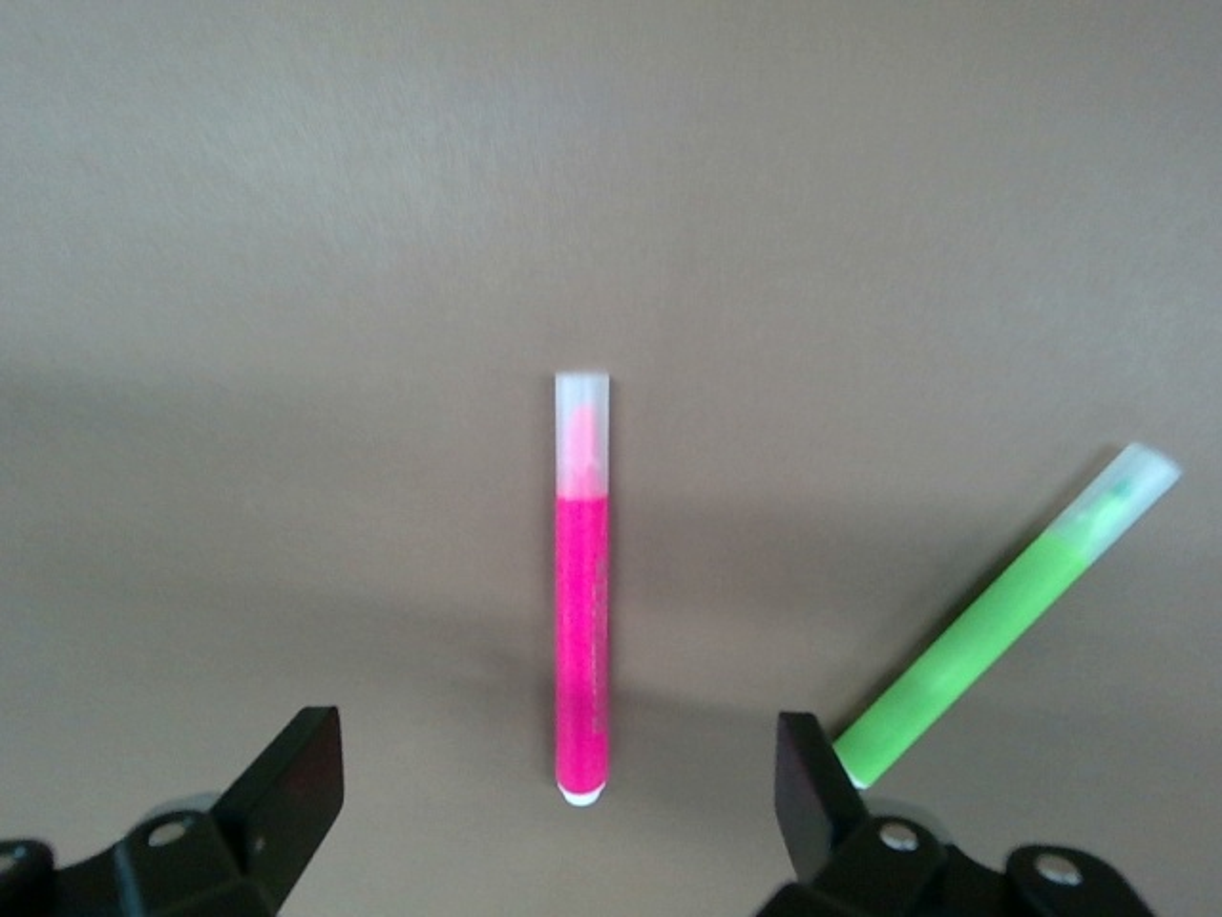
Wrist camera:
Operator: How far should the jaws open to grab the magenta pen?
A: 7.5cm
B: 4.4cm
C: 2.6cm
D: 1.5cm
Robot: D: 1.5cm
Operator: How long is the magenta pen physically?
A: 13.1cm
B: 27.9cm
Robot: A: 13.1cm
